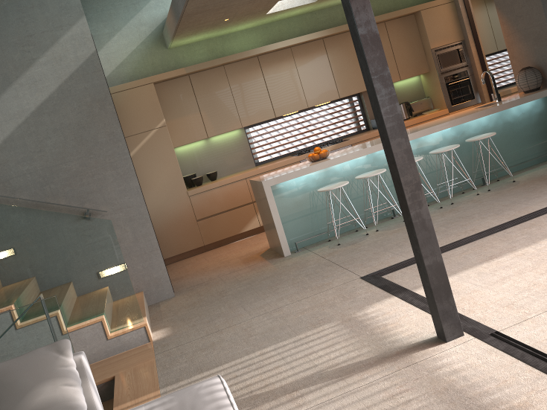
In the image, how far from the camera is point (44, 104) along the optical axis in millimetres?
6879

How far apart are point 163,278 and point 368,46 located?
4.32 metres

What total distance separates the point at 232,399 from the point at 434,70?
7.99 meters

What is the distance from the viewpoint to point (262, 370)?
442 centimetres

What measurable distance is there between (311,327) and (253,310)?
1.02 metres

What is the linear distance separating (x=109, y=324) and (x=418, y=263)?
308cm

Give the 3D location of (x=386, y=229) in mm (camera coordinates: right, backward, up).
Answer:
(1265, -7328, -274)

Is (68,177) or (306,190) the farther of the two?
(306,190)

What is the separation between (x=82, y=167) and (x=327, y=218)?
282cm

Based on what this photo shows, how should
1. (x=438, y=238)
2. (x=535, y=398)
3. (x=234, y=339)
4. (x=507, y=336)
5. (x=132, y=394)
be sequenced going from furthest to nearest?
1. (x=438, y=238)
2. (x=234, y=339)
3. (x=132, y=394)
4. (x=507, y=336)
5. (x=535, y=398)

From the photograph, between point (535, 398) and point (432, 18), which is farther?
point (432, 18)

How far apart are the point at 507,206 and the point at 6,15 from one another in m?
5.49

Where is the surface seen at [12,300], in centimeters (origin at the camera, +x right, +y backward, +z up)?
(-218, -569, -80)

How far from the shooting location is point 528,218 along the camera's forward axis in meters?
5.98

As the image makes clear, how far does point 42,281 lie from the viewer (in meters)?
5.73

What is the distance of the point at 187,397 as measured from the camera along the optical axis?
129 inches

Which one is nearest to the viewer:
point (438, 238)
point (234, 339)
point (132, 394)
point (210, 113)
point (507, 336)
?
point (507, 336)

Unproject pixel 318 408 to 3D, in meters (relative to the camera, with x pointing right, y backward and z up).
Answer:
(0.25, -3.63, -1.09)

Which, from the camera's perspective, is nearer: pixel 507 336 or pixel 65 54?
pixel 507 336

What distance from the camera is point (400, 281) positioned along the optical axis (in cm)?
540

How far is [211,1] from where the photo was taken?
23.2 feet

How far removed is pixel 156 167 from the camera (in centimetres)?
918

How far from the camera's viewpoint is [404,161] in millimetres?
3781
